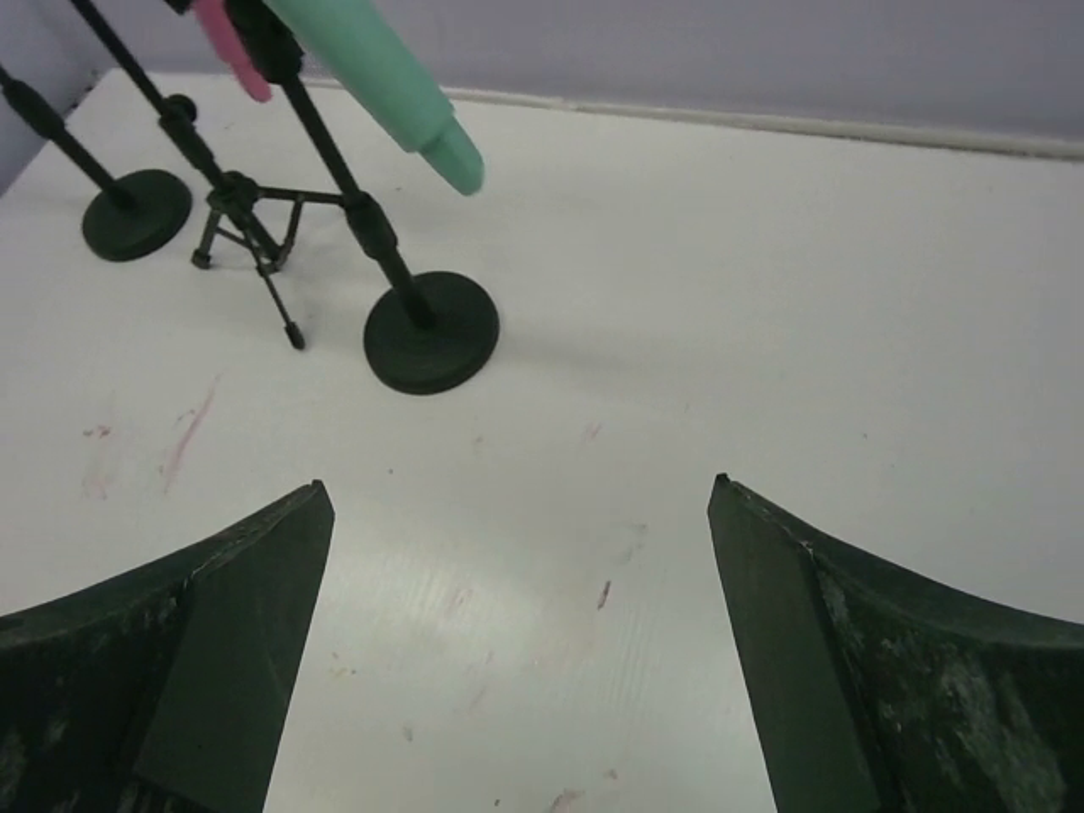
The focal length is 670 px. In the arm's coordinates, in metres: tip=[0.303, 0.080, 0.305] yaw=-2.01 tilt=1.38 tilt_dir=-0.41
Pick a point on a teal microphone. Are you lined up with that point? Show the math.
Teal microphone: at (344, 33)
Where the gripper would land if lowered vertically: (614, 674)
Offset right in the picture ≈ -0.079 m
Offset up in the picture ≈ 0.218 m
Picture right, in the arm's axes = (cos(yaw), sin(yaw)) = (cos(-2.01), sin(-2.01)) = (-0.425, -0.905)
Picture up, in the arm's axes = (-sin(yaw), cos(yaw)) = (0.905, -0.425)
Move = offset right * picture right + offset up * picture up = -0.079 * (-0.425, -0.905) + 0.218 * (0.905, -0.425) = (0.231, -0.021) m
New position = tip + move = (0.303, 0.080) + (0.231, -0.021) = (0.534, 0.059) m
Distance to move = sqrt(0.231^2 + (-0.021)^2) = 0.232 m
Lined up (within 0.02 m)? 0.232 >= 0.02, so no
